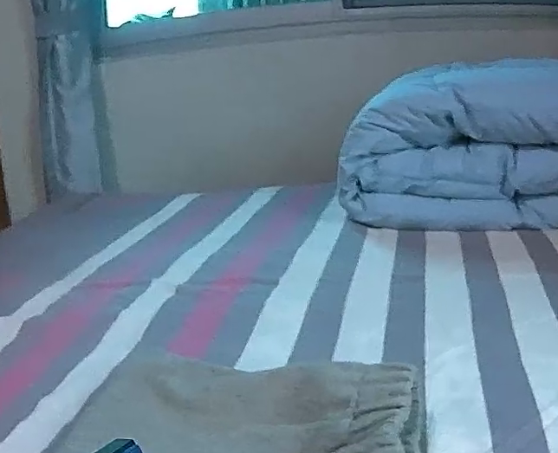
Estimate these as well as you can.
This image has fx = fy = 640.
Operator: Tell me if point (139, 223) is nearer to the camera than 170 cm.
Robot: Yes
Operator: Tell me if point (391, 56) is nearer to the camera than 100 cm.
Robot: No
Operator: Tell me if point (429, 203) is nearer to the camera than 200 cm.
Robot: Yes
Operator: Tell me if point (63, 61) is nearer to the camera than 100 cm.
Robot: No
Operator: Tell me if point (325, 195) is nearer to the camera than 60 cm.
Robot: No
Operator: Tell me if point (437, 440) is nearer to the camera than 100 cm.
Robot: Yes
